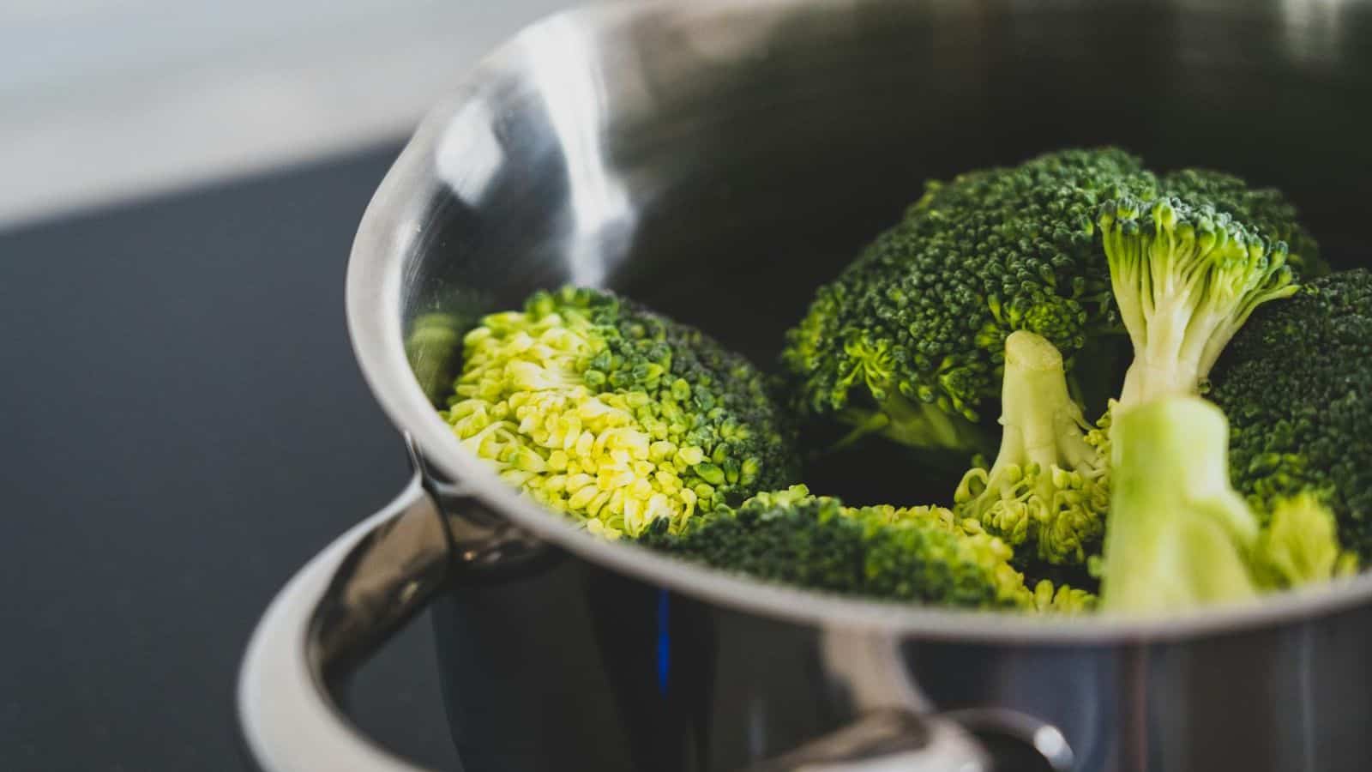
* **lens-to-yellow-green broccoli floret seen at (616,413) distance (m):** 0.327
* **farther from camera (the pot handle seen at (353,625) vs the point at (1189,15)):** point at (1189,15)
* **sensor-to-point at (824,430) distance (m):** 0.367
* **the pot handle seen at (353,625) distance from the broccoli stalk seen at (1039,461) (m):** 0.110
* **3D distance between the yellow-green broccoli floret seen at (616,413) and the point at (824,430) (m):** 0.053
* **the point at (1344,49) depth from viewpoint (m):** 0.373
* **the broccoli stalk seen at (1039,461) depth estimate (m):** 0.321
